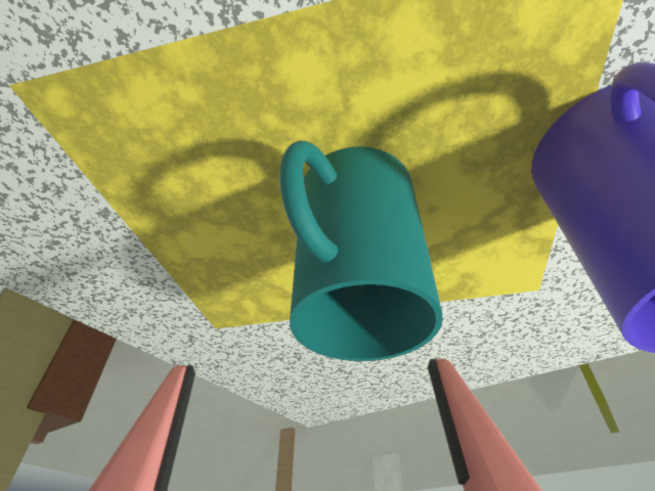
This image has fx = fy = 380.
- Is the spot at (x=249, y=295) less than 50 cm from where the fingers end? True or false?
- true
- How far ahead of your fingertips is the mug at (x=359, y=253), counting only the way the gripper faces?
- 5.4 cm
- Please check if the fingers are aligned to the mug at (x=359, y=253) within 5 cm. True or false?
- true
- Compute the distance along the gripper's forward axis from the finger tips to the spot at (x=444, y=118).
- 13.0 cm
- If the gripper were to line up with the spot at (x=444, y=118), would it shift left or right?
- right
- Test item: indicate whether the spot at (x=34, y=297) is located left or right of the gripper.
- left
